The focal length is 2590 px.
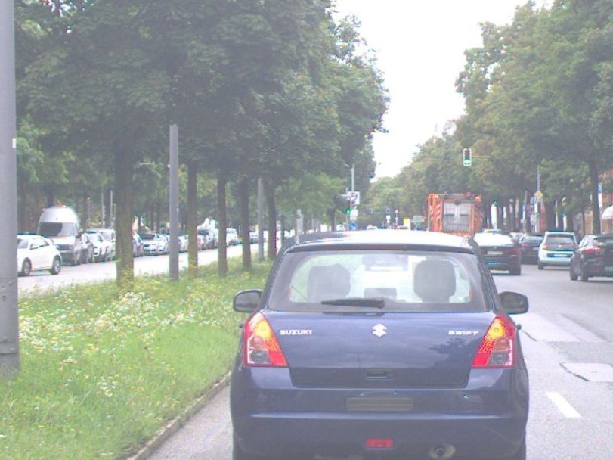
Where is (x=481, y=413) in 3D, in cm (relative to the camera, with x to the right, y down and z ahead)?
(92, 96, 1366)

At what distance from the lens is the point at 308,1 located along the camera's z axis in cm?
3799

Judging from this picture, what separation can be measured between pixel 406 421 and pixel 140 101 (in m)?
25.0

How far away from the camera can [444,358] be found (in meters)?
13.8

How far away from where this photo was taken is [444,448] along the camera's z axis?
13.7 meters

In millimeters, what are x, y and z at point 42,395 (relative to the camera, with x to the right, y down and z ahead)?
(-1717, 1069, 16958)

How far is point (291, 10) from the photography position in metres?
38.7

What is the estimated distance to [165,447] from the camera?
1663cm

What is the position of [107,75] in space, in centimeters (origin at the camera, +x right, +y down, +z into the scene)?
(-297, -229, 3899)

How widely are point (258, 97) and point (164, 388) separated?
79.5 ft

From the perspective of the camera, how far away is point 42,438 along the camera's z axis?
14.5 meters

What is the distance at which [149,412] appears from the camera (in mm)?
16792

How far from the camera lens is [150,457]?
15922 mm

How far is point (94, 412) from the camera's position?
16.5 m
